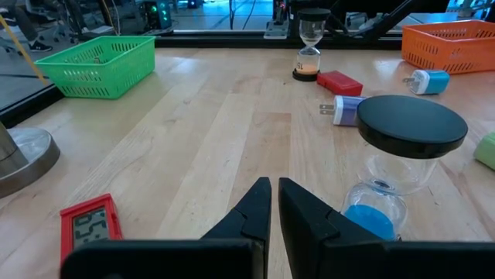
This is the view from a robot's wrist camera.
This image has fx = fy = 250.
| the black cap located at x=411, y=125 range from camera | 11.0 cm |
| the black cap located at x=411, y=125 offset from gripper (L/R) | right: 6.2 cm |
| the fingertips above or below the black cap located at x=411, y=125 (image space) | below |
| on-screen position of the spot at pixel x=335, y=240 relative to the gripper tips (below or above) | below |
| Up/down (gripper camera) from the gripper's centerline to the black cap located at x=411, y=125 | up |
